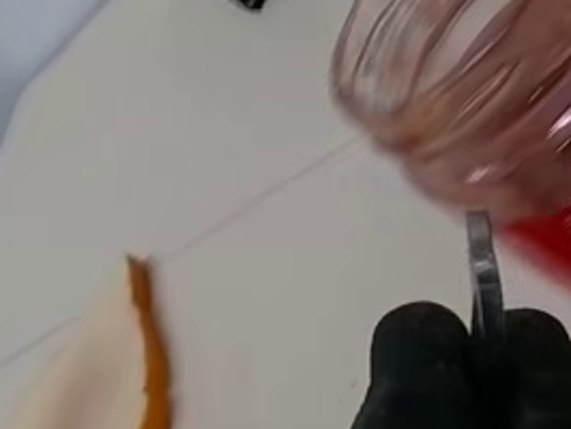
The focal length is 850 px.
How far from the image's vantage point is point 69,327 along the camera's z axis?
0.448m

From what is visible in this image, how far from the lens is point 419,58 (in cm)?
14.4

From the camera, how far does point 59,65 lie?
0.801 metres

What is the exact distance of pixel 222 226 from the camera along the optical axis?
36.0 cm

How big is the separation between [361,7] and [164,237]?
259 mm

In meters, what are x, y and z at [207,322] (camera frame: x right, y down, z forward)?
(-0.029, 0.042, 0.328)

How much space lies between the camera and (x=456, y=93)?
125 mm

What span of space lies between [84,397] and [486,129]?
271mm

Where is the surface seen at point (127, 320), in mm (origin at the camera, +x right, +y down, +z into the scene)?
(-64, 45, 359)

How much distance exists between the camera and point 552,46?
0.392 ft

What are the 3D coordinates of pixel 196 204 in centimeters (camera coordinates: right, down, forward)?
(-3.9, -0.3, 39.4)

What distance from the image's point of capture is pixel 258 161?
36.1 cm

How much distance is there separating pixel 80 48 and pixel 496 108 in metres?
0.672

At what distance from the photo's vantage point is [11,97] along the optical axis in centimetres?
89.5

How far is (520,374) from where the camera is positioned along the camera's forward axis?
7.6 cm

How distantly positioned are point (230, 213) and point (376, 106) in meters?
0.222
